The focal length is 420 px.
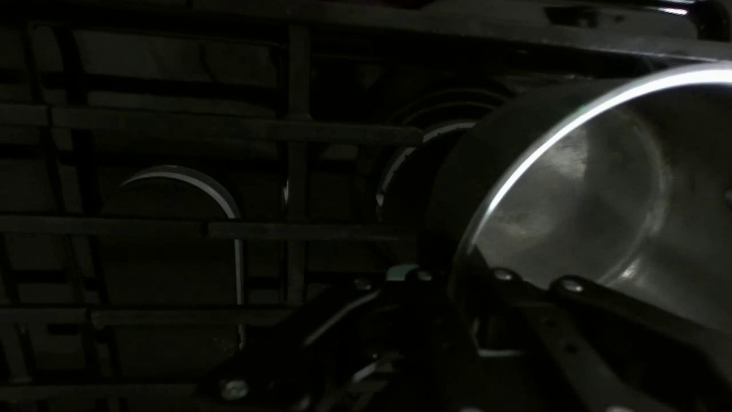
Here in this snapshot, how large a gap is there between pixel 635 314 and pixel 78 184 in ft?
0.847

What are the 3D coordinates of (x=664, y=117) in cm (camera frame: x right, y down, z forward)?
(12.7, -3.9, 17.9)

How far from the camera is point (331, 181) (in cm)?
24.0

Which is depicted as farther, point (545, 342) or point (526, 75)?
point (526, 75)

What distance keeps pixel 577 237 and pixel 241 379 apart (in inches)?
7.73

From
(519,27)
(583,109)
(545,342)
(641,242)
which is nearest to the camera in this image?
(545,342)

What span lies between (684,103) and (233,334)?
250 millimetres

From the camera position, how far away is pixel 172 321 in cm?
22.0

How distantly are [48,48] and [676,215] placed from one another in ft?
1.037

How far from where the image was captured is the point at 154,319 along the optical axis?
0.718ft

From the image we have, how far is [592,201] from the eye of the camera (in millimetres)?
217

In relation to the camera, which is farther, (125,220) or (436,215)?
(125,220)

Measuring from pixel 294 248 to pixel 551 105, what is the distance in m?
0.139

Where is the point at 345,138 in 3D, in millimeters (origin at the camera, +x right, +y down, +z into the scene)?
(-10, -32, 197)

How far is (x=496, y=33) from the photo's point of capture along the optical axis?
0.187 meters

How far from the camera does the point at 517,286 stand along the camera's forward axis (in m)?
0.121

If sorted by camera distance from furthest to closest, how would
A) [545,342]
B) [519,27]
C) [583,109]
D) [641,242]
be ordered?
[641,242], [519,27], [583,109], [545,342]

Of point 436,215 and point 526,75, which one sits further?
point 526,75

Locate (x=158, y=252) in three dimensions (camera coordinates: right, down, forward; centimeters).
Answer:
(-11.8, 2.5, 23.6)

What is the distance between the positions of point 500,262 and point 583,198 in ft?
0.176

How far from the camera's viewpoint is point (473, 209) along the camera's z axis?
13.1 centimetres

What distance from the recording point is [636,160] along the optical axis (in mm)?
204

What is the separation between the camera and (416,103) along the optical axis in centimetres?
23.0
